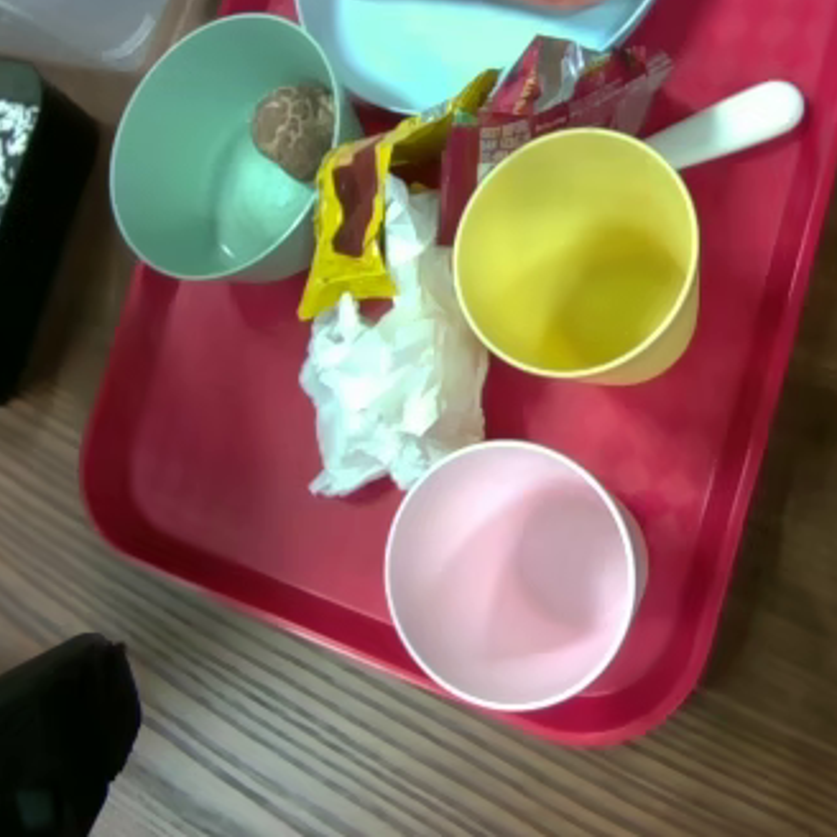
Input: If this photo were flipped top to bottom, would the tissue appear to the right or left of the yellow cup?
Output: left
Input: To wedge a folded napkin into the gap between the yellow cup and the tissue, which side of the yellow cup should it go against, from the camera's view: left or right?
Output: left
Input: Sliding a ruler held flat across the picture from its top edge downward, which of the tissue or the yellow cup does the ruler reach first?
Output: the yellow cup
